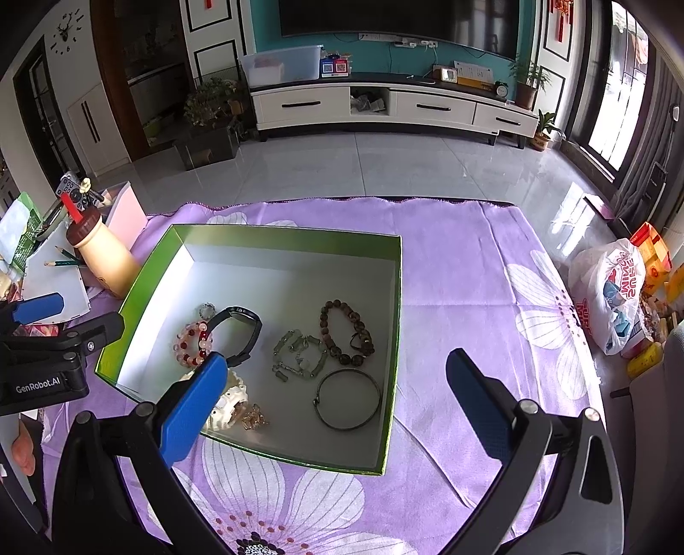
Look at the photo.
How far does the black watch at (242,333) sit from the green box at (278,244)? I get 0.104 metres.
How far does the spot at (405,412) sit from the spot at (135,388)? I get 0.296 metres.
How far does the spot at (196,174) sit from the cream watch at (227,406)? I get 1.619 metres.
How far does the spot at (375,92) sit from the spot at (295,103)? I get 0.515 metres.
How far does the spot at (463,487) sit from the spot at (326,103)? I get 1.729 metres.
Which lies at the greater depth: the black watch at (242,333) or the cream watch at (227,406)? The black watch, I'd say.
